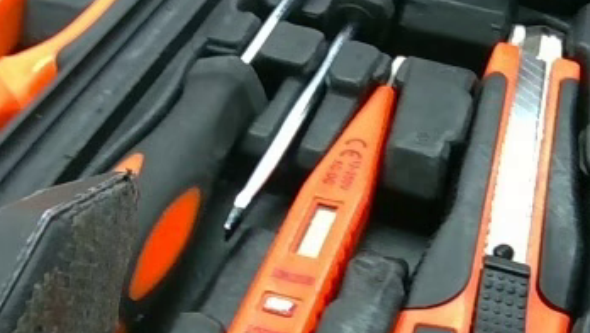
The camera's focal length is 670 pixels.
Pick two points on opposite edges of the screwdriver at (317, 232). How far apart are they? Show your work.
Physical size ≈ 1.8 cm
Endpoints: (287, 219), (353, 249)
Apparent size = √((353 - 287)² + (249 - 219)²) = 72 px
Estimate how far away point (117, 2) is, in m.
0.200
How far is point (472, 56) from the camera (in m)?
0.217
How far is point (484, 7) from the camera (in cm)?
21.4
